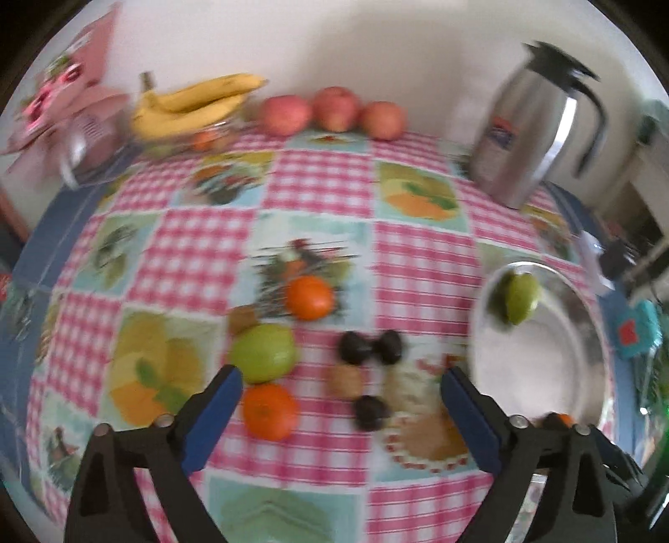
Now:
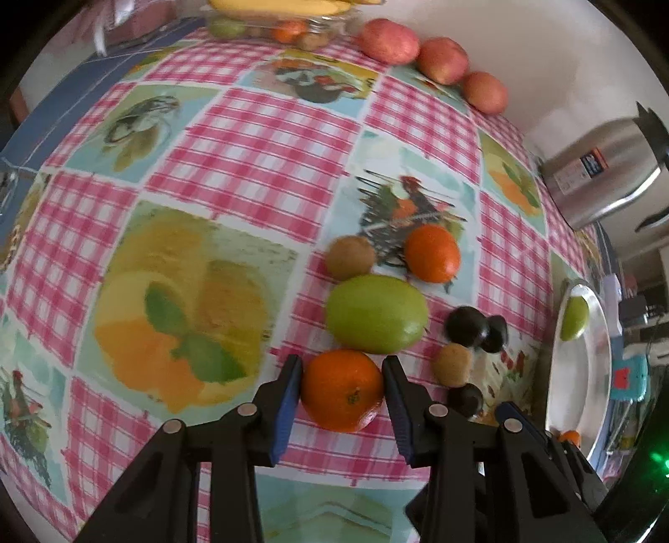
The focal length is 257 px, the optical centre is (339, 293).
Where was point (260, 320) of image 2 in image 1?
[200, 371]
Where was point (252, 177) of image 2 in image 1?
[186, 278]
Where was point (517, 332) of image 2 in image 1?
[435, 337]
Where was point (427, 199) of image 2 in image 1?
[314, 252]
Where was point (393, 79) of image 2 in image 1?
[289, 151]
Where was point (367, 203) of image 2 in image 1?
[264, 274]
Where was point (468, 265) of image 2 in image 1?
[359, 295]
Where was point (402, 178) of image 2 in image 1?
[291, 243]
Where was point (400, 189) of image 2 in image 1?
[289, 253]
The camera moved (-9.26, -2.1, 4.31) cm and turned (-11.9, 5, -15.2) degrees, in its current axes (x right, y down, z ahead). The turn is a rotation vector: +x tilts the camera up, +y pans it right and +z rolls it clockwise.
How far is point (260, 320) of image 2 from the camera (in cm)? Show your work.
Same point in image 1: (200, 371)
Lens distortion: too large to triangulate
Depth ≈ 12.8 cm
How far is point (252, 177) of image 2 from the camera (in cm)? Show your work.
Same point in image 1: (186, 278)
Lens distortion: too large to triangulate
Depth ≈ 14.4 cm
